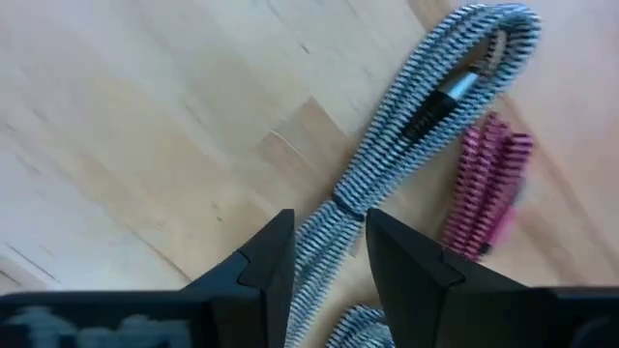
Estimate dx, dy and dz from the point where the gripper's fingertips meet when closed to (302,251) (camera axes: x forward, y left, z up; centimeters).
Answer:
(0.8, 1.2, -1.1)

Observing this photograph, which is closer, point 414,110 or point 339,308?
point 414,110

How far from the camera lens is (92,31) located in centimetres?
10.0

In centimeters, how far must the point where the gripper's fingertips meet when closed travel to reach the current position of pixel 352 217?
1.0

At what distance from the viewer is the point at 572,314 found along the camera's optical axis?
3.7 cm

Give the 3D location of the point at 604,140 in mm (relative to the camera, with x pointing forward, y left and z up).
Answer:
(118, -113, 12)

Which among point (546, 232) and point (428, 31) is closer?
point (428, 31)

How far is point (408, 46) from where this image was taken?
0.344 feet

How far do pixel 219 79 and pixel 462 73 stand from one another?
0.082 metres

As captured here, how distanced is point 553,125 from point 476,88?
3.8 cm

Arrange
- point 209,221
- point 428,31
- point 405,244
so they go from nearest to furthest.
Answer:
point 405,244 < point 428,31 < point 209,221

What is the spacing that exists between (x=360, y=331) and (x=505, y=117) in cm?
10.1

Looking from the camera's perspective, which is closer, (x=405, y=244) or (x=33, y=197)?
(x=405, y=244)

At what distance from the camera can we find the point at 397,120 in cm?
10.8

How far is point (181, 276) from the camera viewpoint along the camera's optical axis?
13.2 cm

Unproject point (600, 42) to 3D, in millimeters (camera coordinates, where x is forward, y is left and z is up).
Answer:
(106, -100, 45)

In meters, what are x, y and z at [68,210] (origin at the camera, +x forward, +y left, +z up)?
(0.120, 0.092, -0.014)

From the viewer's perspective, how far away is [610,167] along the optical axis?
0.122 meters

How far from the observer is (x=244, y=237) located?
126mm

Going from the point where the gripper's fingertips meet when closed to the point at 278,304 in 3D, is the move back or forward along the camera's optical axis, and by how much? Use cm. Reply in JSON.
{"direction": "back", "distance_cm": 3.6}

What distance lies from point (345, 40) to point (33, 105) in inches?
4.29

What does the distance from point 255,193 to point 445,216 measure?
0.075 metres

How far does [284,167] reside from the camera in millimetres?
117

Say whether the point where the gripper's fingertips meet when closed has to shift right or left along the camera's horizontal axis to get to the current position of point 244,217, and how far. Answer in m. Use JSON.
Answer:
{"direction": "left", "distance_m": 0.035}

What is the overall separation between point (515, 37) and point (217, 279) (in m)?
0.113

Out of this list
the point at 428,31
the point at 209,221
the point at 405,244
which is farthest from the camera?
the point at 209,221

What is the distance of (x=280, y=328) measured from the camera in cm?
7.7
